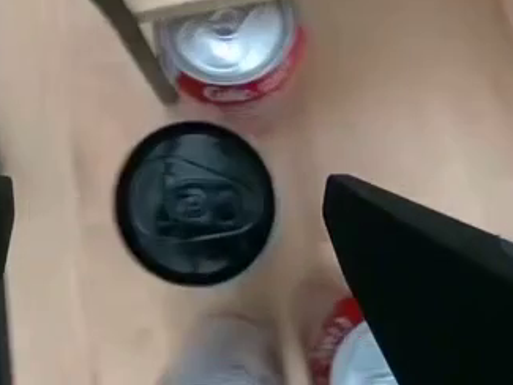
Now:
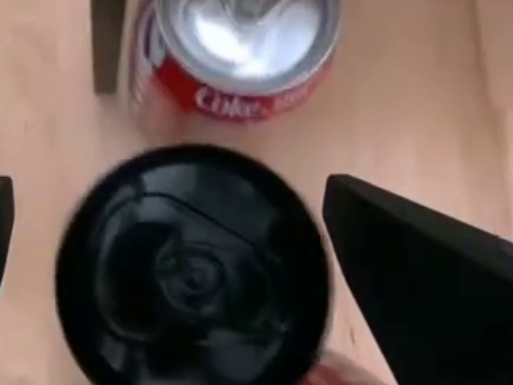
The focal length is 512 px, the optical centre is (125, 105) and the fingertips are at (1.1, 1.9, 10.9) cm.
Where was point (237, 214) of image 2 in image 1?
[213, 159]
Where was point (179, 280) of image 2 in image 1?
[182, 203]
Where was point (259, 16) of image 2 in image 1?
[235, 30]
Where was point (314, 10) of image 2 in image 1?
[277, 16]
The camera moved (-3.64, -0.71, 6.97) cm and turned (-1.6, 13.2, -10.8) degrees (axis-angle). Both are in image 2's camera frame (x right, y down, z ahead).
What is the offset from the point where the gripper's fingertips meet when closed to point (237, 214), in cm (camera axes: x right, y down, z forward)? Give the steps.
Same point in image 1: (213, 159)
Lens distortion: small
Without the rotation = (213, 159) rotated by (1.6, -13.2, 10.8) degrees = (85, 148)
Shift in x = 85 - 237 = -152 px
Pixels from centre = 85 - 125 = -40 px
Depth = (focal length × move right - pixels from centre × move ahead) / shift = (512 × (-3.64) - (-40) × 6.97) / (-152) = (-1863.68 - (-278.8)) / (-152) = -1584.88 / (-152) = 10.4 cm
Right of the camera = (x - centre x) × depth / focal length = (237 - 125) × 10.4 / 512 = 2.3 cm
Down from the camera = (y - centre y) × depth / focal length = (214 - 105) × 10.4 / 512 = 2.2 cm
Offset = (right, down, depth) - fingertips = (2.3, 2.2, 10.4) - (1.1, 1.9, 10.9) = (1.2, 0.3, -0.5) cm
Is that point where the fingertips would close? yes
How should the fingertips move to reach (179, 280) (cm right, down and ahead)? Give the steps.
Same point in image 1: (182, 203)
Lens distortion: small
Without the rotation = (182, 203) rotated by (1.6, -13.2, 10.8) degrees = (46, 187)
Shift in x = 46 - 179 = -133 px
Pixels from centre = 46 - 125 = -79 px
Depth = (focal length × move right - pixels from centre × move ahead) / shift = (512 × (-3.64) - (-79) × 6.97) / (-133) = (-1863.68 - (-550.63)) / (-133) = -1313.05 / (-133) = 9.9 cm
Right of the camera = (x - centre x) × depth / focal length = (179 - 125) × 9.9 / 512 = 1.0 cm
Down from the camera = (y - centre y) × depth / focal length = (280 - 105) × 9.9 / 512 = 3.4 cm
Offset = (right, down, depth) - fingertips = (1.0, 3.4, 9.9) - (1.1, 1.9, 10.9) = (-0.1, 1.5, -1.0) cm
Is that point where the fingertips would close? maybe
